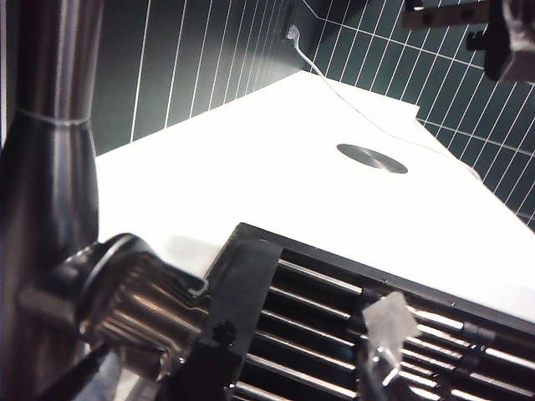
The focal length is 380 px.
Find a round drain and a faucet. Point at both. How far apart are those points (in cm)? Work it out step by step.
Round drain: at (370, 158), depth ≈ 85.8 cm
Faucet: at (78, 292), depth ≈ 14.7 cm
Difference in the image plane ≈ 32.1 cm
Depth difference = 85.8 − 14.7 = 71.1 cm
Straight-line distance = √(difference in the image plane² + depth difference²) = √(32.1² + 71.1²) = 78.0 cm
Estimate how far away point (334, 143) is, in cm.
88.8
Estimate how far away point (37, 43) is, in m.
0.122
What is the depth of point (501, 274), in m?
0.480
